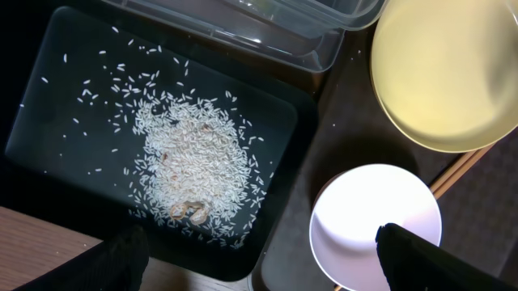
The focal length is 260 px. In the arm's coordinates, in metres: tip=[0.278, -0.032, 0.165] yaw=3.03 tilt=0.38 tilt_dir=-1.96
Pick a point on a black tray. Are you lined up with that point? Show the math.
Black tray: pixel (74, 206)
Where the gripper would land: (241, 163)
Gap right in the picture: about -0.163 m
Gap up in the picture: about -0.042 m
Picture right, in the arm's axes = (cos(yaw), sin(yaw)) = (cos(3.03), sin(3.03)) = (-0.994, 0.111)
Picture up, in the arm's axes = (-sin(yaw), cos(yaw)) = (-0.111, -0.994)
Move = gap right * picture right + gap up * picture up = -0.163 * (-0.994, 0.111) + (-0.042) * (-0.111, -0.994) = (0.167, 0.024) m
Target = tip + move = (0.278, -0.032) + (0.167, 0.024) = (0.445, -0.008) m
Distance to move = sqrt(0.167^2 + 0.024^2) = 0.169 m
Lined up (within 0.02 m)? 0.169 >= 0.02, so no
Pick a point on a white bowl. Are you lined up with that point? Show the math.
White bowl: pixel (375, 195)
Where the gripper would land: (241, 163)
Gap right in the picture: about 0.140 m
Gap up in the picture: about -0.035 m
Picture right, in the arm's axes = (cos(yaw), sin(yaw)) = (cos(3.03), sin(3.03)) = (-0.994, 0.111)
Picture up, in the arm's axes = (-sin(yaw), cos(yaw)) = (-0.111, -0.994)
Move = gap right * picture right + gap up * picture up = 0.140 * (-0.994, 0.111) + (-0.035) * (-0.111, -0.994) = (-0.135, 0.050) m
Target = tip + move = (0.278, -0.032) + (-0.135, 0.050) = (0.143, 0.018) m
Distance to move = sqrt((-0.135)^2 + 0.050^2) = 0.144 m
Lined up (within 0.02 m)? 0.144 >= 0.02, so no
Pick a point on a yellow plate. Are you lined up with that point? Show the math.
Yellow plate: pixel (445, 52)
Where the gripper would land: (241, 163)
Gap right in the picture: about 0.210 m
Gap up in the picture: about 0.115 m
Picture right, in the arm's axes = (cos(yaw), sin(yaw)) = (cos(3.03), sin(3.03)) = (-0.994, 0.111)
Picture up, in the arm's axes = (-sin(yaw), cos(yaw)) = (-0.111, -0.994)
Move = gap right * picture right + gap up * picture up = 0.210 * (-0.994, 0.111) + 0.115 * (-0.111, -0.994) = (-0.222, -0.091) m
Target = tip + move = (0.278, -0.032) + (-0.222, -0.091) = (0.056, -0.123) m
Distance to move = sqrt((-0.222)^2 + (-0.091)^2) = 0.240 m
Lined up (within 0.02 m)? 0.240 >= 0.02, so no
